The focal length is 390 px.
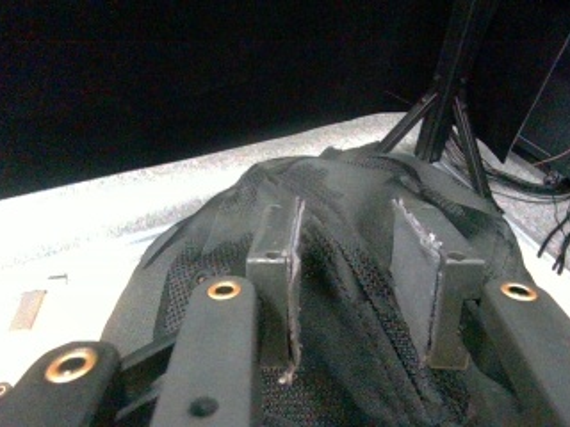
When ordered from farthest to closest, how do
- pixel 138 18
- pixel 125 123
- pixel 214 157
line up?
1. pixel 214 157
2. pixel 125 123
3. pixel 138 18

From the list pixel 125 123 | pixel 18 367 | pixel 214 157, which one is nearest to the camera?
pixel 18 367

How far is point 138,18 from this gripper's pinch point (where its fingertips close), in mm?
944

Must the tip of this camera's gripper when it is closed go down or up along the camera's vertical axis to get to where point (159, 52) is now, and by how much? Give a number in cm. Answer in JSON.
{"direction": "up", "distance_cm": 39.3}

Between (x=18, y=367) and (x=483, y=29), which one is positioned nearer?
(x=18, y=367)

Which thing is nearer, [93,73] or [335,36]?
[93,73]

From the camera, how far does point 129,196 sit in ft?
3.774

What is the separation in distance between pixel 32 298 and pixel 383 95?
1.202m

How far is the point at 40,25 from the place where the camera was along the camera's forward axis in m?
0.817

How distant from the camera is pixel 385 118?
1404 mm

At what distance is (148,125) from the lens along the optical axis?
107.1cm

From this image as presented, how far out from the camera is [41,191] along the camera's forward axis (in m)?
1.097

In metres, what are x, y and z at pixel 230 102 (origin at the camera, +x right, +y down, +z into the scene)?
(-0.153, -0.317, 1.113)

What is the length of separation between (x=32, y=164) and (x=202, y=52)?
520 millimetres

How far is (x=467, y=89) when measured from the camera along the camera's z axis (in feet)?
4.384

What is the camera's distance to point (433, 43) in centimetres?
124.2

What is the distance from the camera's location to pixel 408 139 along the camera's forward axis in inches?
58.77

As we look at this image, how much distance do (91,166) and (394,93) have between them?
988 millimetres

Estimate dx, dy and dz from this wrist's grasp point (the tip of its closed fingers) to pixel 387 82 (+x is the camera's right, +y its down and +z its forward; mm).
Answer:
(331, -449, 1175)

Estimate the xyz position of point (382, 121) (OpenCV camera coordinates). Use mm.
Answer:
(356, -335, 1395)

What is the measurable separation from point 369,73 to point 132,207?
0.835 m

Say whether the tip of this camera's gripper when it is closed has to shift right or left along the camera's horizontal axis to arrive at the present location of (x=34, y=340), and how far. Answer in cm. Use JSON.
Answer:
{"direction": "left", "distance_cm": 24.4}

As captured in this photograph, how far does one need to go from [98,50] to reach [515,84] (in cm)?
117.1

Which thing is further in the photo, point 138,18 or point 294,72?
point 294,72

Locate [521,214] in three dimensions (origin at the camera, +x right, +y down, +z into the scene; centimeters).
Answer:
(84.1, 0.3, 132.2)

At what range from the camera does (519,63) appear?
1.130m

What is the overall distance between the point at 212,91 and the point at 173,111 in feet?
0.388
